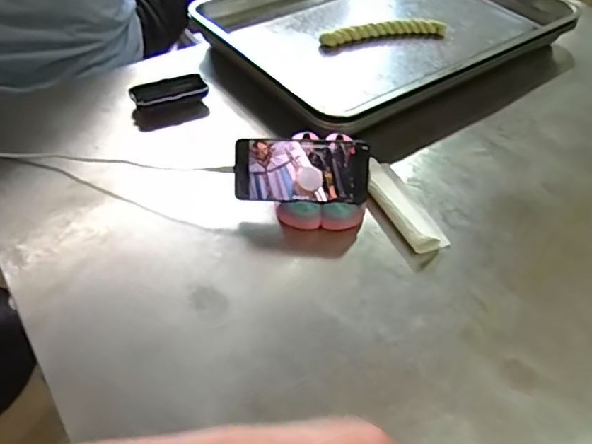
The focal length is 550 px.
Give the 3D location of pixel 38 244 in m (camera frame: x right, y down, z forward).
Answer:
(-0.289, 0.026, 0.615)

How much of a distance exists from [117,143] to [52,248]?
196mm

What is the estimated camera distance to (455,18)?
0.986 m

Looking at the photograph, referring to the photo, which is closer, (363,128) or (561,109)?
(363,128)

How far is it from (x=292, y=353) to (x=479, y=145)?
42.7 centimetres

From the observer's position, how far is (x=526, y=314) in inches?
22.91

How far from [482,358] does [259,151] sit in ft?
1.082

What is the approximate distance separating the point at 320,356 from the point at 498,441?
0.179 m

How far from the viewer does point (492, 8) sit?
1.008 m

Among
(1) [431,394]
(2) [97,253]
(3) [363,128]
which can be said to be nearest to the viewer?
(1) [431,394]

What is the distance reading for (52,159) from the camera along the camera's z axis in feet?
2.335

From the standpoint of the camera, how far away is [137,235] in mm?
637

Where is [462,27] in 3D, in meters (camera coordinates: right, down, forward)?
(0.296, -0.344, 0.963)

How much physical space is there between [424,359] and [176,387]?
242 mm

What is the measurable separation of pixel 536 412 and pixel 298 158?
0.362 m

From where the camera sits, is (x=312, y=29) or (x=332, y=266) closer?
(x=332, y=266)

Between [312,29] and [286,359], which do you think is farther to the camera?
[312,29]

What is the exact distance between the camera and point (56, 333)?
540 mm

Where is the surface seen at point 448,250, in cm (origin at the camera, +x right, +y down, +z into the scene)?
(17.9, 3.4, 64.1)

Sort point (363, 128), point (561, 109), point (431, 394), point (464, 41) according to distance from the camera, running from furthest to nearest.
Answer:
point (464, 41), point (561, 109), point (363, 128), point (431, 394)

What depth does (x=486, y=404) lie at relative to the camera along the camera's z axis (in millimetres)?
509

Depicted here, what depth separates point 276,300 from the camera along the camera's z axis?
1.937 feet

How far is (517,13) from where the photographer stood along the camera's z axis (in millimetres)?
1000
